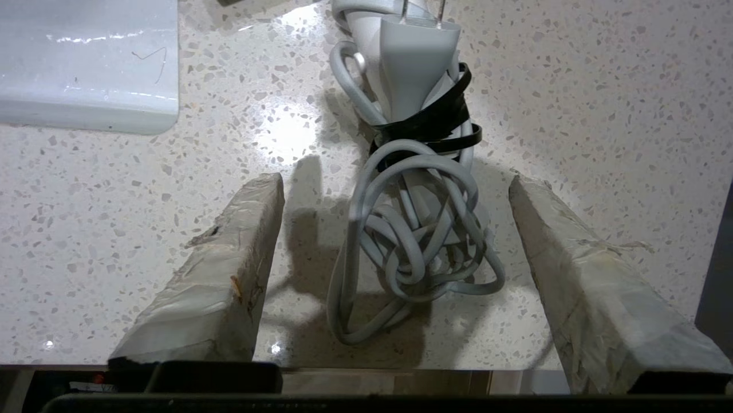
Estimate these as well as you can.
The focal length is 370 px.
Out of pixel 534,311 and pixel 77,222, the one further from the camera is pixel 534,311.
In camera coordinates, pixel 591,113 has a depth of 198 mm.
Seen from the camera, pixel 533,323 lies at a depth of 214 mm.
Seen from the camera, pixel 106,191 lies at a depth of 178 mm.
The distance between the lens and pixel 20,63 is 167 mm.
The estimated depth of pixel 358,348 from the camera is 207 mm.
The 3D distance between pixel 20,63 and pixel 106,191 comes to 67 mm.
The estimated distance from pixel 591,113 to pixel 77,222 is 273 mm.
